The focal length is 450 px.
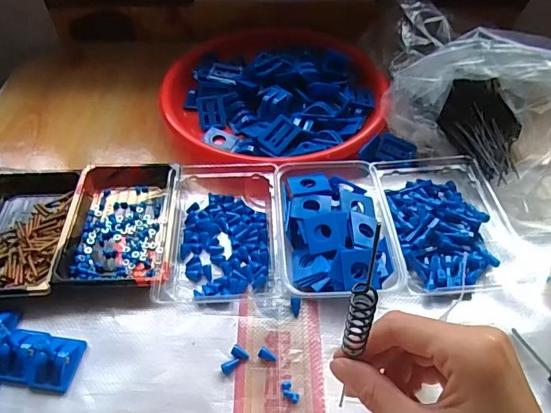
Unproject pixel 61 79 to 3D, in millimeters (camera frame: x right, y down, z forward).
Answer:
(-322, -191, 669)

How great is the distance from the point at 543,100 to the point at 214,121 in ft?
1.350

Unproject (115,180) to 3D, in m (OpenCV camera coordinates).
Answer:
(-0.189, -0.031, 0.526)

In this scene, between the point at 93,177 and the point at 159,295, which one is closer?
the point at 159,295

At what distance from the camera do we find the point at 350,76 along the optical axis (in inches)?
24.24

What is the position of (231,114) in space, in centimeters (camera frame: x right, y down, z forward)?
(-5.9, -12.4, 60.2)

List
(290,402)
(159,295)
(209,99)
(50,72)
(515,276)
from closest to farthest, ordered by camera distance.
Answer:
(290,402) < (159,295) < (515,276) < (209,99) < (50,72)

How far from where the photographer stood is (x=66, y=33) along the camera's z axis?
758 millimetres

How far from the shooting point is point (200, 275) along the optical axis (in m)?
0.445

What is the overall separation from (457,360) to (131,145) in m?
0.490

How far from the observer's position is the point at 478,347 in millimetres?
206

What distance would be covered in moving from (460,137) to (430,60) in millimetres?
105

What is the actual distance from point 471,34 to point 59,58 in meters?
0.610

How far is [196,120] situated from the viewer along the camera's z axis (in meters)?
0.597

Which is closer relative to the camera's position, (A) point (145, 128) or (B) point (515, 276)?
(B) point (515, 276)

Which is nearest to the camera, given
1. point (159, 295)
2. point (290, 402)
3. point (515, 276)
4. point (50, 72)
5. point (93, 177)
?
point (290, 402)

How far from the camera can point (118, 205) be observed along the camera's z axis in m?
0.505

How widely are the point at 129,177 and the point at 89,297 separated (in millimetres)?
155

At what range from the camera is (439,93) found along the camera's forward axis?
52.7cm

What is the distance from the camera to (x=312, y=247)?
44.0 centimetres

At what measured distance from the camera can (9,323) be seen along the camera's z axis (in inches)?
15.90

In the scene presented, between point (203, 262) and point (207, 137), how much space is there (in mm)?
191

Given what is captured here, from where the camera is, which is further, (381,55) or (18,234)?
(381,55)
